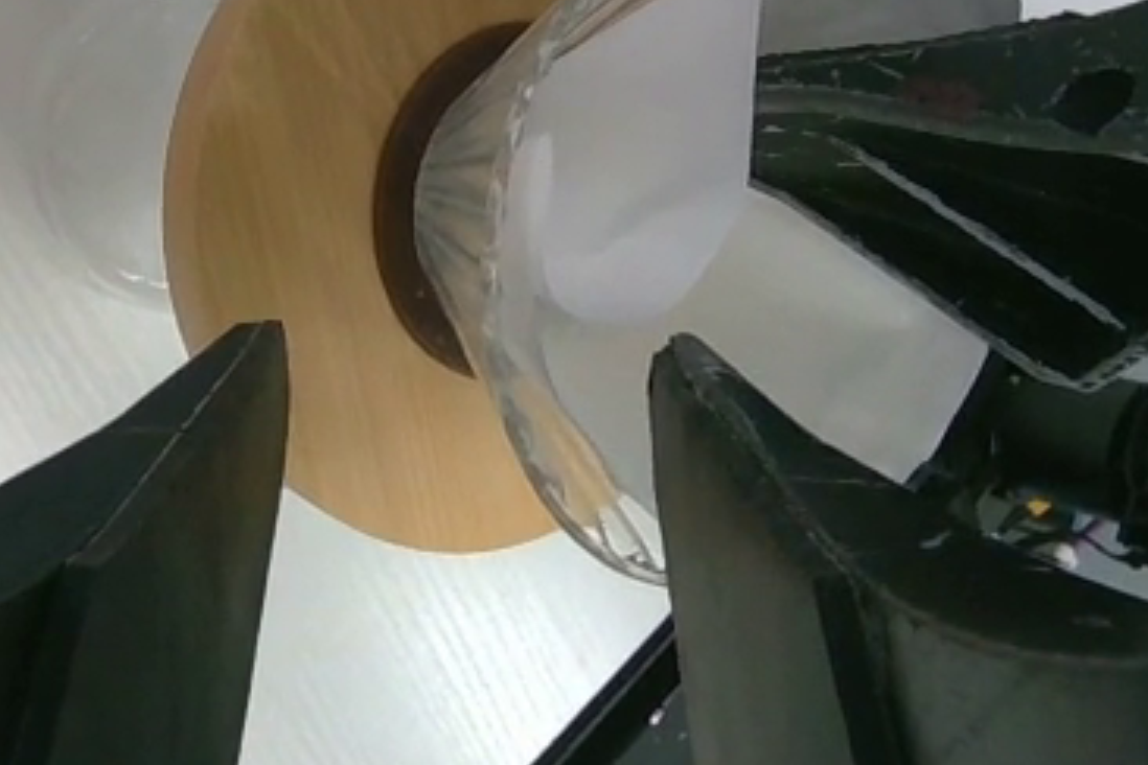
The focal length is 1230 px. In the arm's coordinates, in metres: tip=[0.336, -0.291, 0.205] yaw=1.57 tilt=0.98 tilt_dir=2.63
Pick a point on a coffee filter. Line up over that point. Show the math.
Coffee filter: pixel (691, 130)
Where the gripper would land: (462, 366)
Error right in the image ≈ 0.016 m
Error up in the image ≈ 0.029 m
Image right, in the arm's axes = (cos(yaw), sin(yaw)) = (cos(1.57), sin(1.57)) = (0.001, 1.000)
Image up, in the arm's axes = (-sin(yaw), cos(yaw)) = (-1.000, 0.001)
Move = error right × image right + error up × image up = 0.016 × (0.001, 1.000) + 0.029 × (-1.000, 0.001) = (-0.029, 0.016) m
Target = tip + move = (0.336, -0.291) + (-0.029, 0.016) = (0.307, -0.275) m
Length of the move = √((-0.029)² + 0.016²) = 0.033 m
Lined up before moving (within 0.02 m)? 0.033 ≥ 0.02, so no
